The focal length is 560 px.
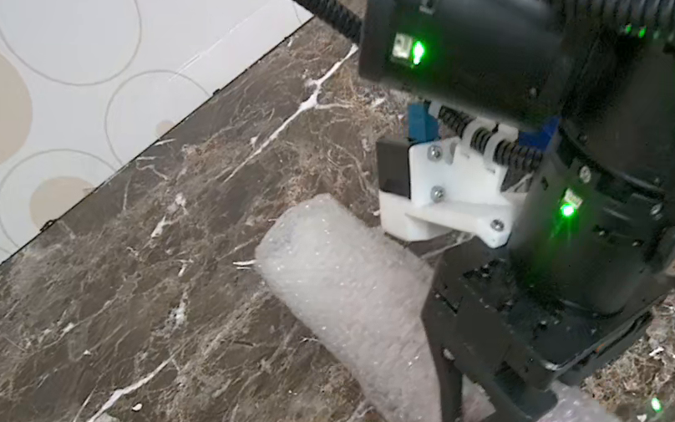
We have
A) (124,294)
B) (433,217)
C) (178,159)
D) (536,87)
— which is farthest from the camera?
(178,159)

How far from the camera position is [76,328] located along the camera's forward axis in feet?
1.600

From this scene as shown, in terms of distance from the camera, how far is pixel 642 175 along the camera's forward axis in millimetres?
161

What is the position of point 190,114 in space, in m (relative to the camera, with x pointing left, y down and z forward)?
(0.137, -0.085, 0.648)

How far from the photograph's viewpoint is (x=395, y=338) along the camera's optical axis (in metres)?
0.297

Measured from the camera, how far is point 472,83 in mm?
157

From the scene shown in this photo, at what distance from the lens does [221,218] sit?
1.640 feet

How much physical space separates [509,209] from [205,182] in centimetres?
34.6

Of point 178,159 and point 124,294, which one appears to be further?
point 178,159

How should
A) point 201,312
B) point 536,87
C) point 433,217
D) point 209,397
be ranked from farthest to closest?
point 201,312 > point 209,397 > point 433,217 > point 536,87

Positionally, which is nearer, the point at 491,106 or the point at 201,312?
the point at 491,106

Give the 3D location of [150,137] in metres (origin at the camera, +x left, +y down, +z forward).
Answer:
(0.170, -0.061, 0.637)

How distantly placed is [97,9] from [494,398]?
498 mm

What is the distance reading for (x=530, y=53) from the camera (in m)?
0.149

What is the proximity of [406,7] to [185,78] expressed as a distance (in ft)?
1.677

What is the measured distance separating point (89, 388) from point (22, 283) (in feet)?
0.457

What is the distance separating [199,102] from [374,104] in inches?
8.28

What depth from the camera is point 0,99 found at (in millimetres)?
567

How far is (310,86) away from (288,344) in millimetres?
251

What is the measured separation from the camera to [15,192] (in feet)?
1.954

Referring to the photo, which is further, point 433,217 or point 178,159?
point 178,159

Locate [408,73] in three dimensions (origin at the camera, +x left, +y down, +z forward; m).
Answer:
(-0.021, -0.035, 0.161)

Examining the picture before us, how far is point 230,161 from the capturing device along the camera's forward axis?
0.538 m
